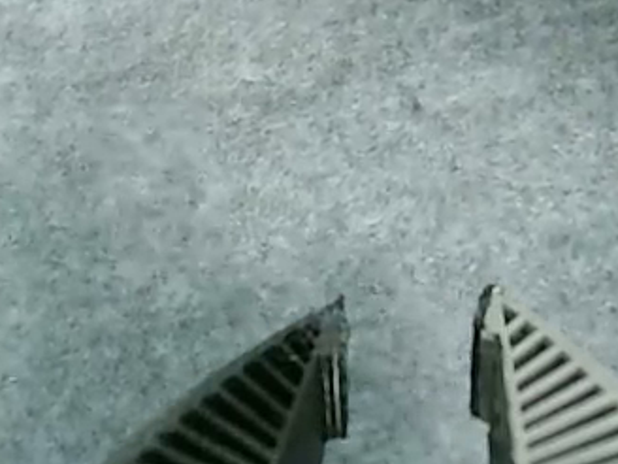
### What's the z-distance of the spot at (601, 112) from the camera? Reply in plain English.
The depth is 172 millimeters.

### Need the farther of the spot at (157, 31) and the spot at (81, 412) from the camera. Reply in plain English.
The spot at (157, 31) is further away.

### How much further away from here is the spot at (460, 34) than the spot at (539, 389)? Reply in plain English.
89 millimeters farther.

